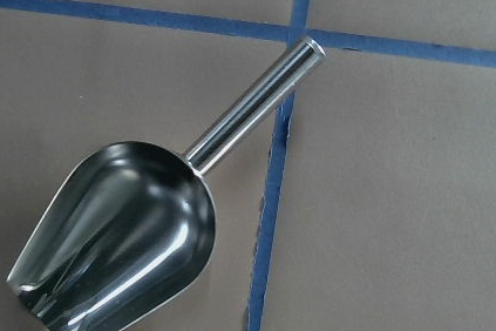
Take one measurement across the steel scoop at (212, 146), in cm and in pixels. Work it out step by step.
True span ≈ 23.5 cm
Edge pixels: (40, 319), (316, 42)
Apparent span = √((316 - 40)² + (319 - 42)²) = 391 px
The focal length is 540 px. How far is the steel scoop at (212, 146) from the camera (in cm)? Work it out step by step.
Distance from the camera = focal length · true span / apparent span = 540 · 23.5 / 391 = 32.5 cm
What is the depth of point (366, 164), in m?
0.35
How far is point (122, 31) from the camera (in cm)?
35.6
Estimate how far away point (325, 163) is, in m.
0.35
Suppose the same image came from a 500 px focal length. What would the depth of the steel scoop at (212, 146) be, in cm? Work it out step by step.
Distance from the camera = focal length · true span / apparent span = 500 · 23.5 / 391 = 30.1 cm
